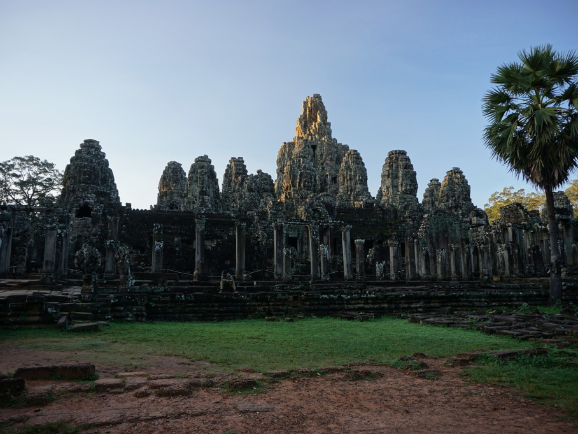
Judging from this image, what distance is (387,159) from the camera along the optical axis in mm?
44234

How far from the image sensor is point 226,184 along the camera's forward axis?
43.8 m

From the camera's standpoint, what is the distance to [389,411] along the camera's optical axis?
4.25 metres

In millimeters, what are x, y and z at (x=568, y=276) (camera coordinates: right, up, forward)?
(14536, -3084, 21746)

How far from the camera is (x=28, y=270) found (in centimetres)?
2233

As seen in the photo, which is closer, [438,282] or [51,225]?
[51,225]

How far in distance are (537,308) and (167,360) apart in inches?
493

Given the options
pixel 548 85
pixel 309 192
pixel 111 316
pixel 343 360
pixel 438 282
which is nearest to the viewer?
pixel 343 360

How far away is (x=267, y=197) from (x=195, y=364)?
30814 mm

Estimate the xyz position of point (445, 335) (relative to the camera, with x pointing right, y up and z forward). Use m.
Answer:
(3.31, -2.50, 8.83)

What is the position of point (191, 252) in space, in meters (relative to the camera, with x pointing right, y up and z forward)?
(-6.73, -2.47, 29.06)

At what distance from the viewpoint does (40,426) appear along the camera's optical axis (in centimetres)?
360

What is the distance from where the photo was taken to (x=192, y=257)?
28921mm

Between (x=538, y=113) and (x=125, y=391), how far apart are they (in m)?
15.0

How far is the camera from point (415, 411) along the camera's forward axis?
168 inches

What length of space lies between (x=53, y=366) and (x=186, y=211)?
25853mm

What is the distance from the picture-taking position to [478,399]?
4.56 metres

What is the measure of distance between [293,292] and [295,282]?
191 inches

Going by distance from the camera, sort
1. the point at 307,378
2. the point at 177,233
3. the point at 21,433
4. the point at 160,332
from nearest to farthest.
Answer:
the point at 21,433
the point at 307,378
the point at 160,332
the point at 177,233

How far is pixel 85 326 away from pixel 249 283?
25.3 feet

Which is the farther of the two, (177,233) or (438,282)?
(177,233)

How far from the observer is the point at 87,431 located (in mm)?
3555
